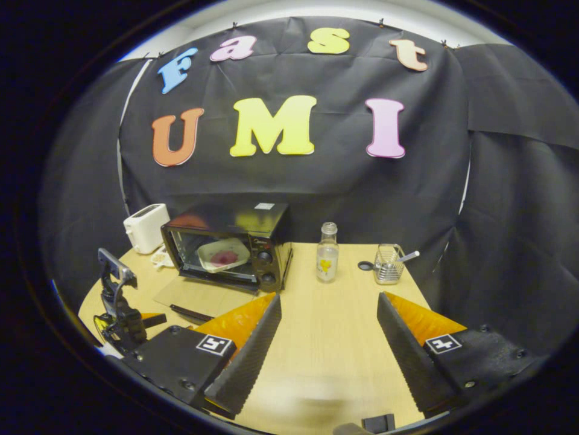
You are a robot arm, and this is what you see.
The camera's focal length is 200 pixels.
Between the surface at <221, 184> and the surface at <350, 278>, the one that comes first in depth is the surface at <350, 278>.
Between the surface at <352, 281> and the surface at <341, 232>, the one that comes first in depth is the surface at <352, 281>.
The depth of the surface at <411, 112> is 56.1cm.
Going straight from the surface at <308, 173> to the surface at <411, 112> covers 53.0cm.
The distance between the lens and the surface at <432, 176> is 64.1cm.
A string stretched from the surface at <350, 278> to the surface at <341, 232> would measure 31.9cm.
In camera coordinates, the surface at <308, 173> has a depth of 74.8cm.
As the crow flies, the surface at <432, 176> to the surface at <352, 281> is 60.7cm.
